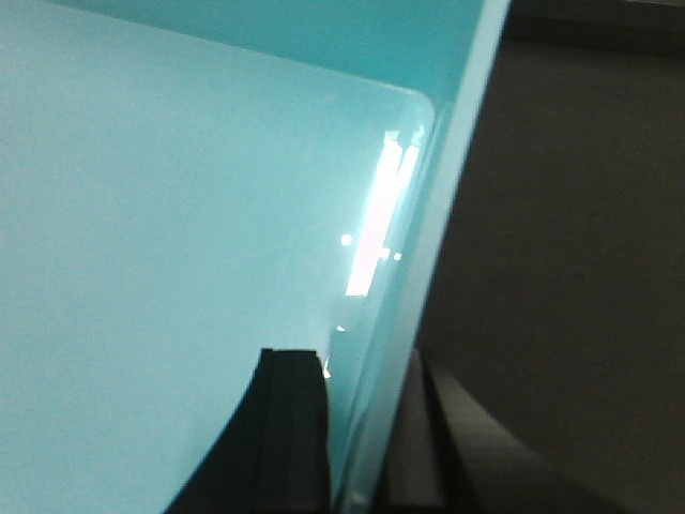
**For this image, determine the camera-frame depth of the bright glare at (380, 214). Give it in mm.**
190mm

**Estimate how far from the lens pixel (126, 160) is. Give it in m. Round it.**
0.20m

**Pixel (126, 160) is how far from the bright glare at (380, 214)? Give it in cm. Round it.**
10cm

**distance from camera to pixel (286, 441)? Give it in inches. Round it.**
3in

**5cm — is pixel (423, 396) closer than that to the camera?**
No

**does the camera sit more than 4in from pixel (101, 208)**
Yes

